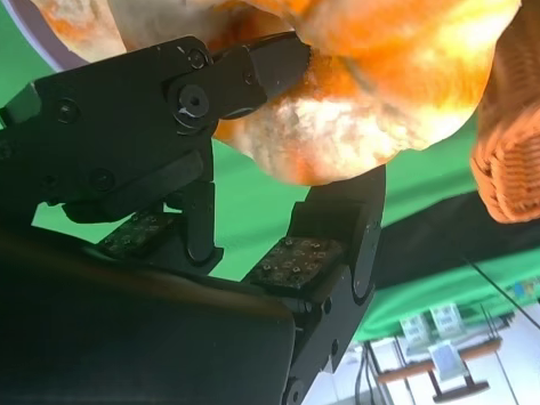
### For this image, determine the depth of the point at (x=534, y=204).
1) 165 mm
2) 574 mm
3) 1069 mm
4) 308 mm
4) 308 mm

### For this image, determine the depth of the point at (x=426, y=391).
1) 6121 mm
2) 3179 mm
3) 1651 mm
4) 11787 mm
3) 1651 mm

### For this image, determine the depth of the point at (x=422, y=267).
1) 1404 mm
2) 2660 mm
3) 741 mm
3) 741 mm

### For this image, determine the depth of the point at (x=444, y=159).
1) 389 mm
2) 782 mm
1) 389 mm

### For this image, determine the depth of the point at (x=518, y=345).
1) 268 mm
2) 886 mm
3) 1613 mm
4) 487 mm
3) 1613 mm

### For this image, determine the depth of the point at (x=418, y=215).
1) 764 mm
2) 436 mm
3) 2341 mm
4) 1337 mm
1) 764 mm

